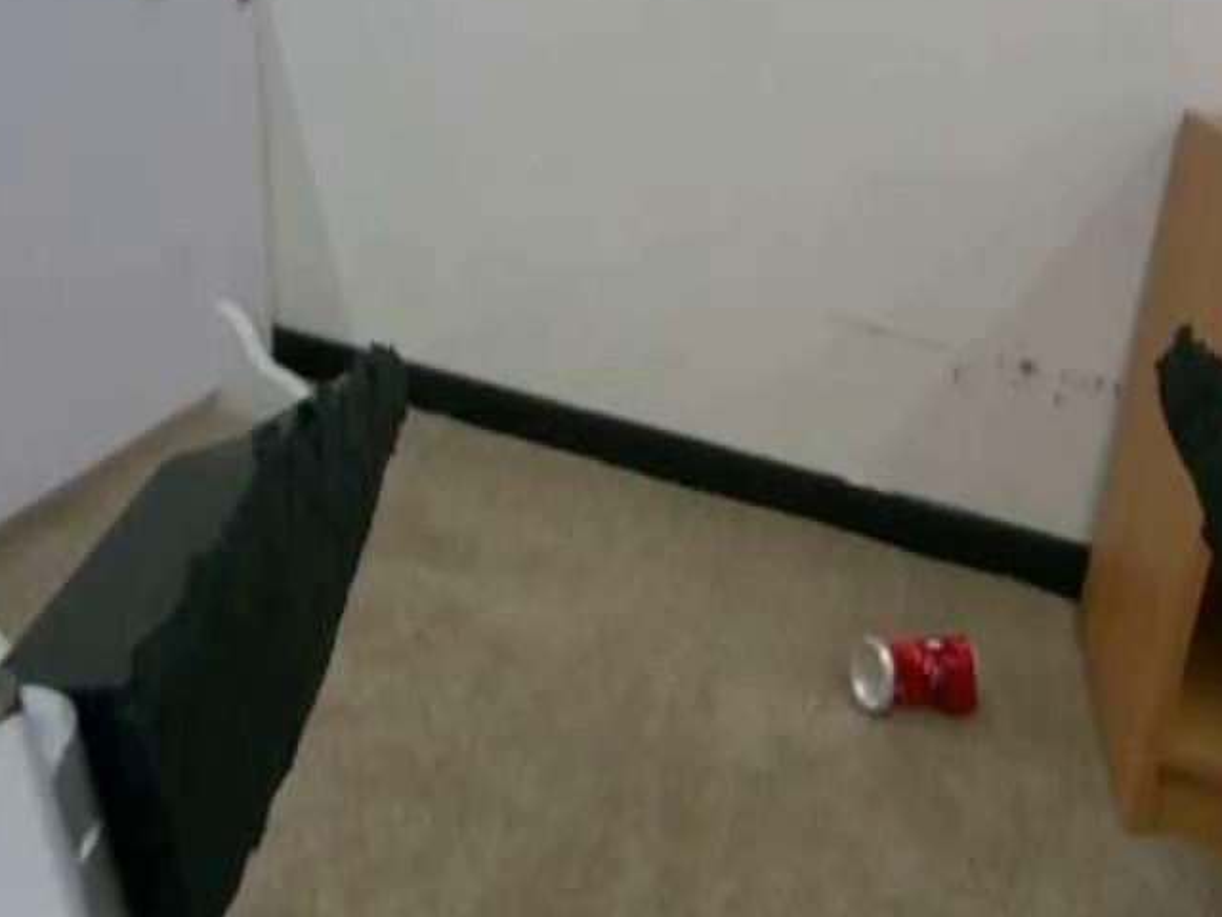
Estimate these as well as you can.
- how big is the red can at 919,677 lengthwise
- Around 12.1 cm
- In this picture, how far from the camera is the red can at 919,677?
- Around 88.6 cm
